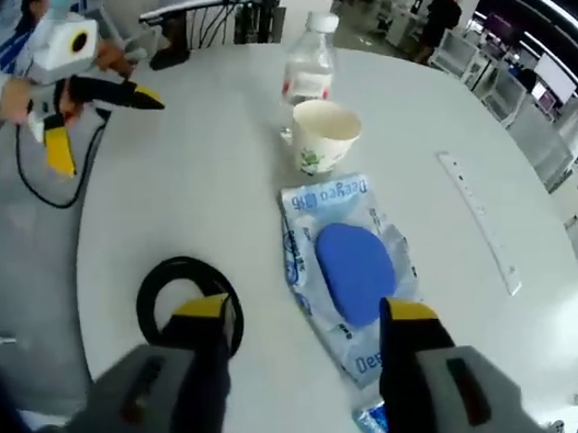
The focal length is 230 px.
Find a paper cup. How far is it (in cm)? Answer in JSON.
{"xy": [326, 129], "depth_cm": 24.3}
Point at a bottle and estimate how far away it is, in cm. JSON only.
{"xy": [310, 59], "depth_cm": 21.1}
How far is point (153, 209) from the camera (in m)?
0.222
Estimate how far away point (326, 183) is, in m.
0.251
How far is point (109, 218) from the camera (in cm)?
20.2
